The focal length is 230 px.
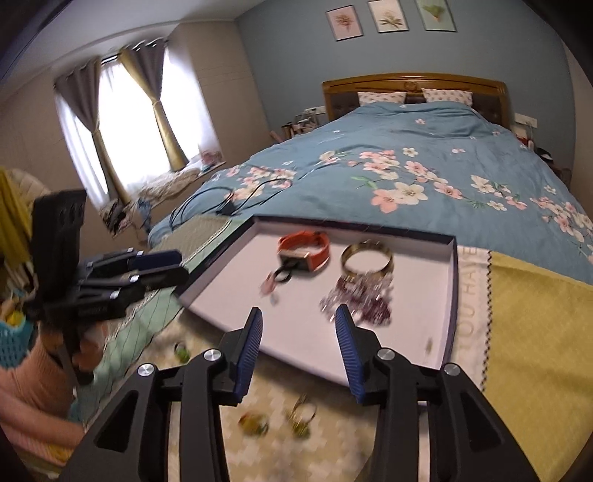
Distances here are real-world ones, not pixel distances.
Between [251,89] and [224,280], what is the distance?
114.23 inches

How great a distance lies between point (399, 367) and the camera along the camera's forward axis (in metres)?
0.068

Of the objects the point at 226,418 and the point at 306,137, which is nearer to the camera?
the point at 226,418

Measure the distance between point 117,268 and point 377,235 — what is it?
0.302 meters

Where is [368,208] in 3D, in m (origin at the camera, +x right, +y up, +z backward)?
(0.151, 0.103, -0.461)

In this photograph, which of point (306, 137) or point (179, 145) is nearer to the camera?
point (306, 137)

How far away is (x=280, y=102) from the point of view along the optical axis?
2.297m

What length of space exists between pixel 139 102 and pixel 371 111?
2.330 meters

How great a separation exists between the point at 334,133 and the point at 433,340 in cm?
136.4

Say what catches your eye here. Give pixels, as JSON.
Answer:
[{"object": "tortoiseshell bangle", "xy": [366, 257]}, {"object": "purple bead bracelet", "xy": [361, 296]}, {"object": "green ring", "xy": [254, 424]}, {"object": "orange smartwatch", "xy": [305, 248]}, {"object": "patterned cloth", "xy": [526, 315]}]

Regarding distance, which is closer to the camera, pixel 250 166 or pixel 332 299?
pixel 332 299

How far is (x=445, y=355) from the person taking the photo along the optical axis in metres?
0.131

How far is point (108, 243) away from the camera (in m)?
1.476

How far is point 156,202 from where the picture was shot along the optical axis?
1.813m

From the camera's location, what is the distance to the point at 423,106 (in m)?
1.258

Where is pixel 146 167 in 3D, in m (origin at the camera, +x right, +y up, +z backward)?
(-1.619, 0.965, -1.915)

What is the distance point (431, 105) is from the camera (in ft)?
4.026

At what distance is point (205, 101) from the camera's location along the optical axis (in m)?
1.851
